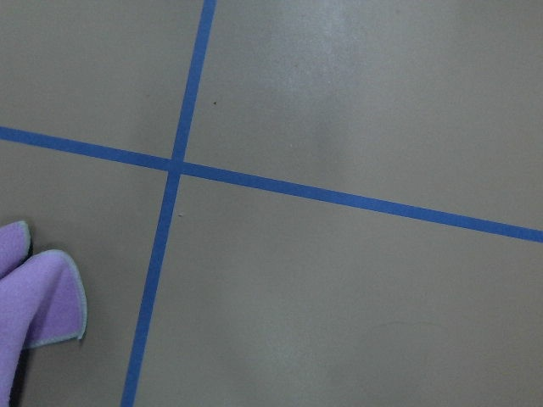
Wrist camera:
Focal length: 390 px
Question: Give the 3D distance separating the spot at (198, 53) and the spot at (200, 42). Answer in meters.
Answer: The distance is about 0.01 m.

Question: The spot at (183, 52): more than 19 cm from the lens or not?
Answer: yes

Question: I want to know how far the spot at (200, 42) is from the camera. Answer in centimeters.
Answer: Maybe 32 cm.

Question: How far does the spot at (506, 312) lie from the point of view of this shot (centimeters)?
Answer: It's about 33 cm away.

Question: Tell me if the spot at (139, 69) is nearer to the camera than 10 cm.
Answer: no

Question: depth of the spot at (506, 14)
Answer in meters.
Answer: Maybe 0.34 m.

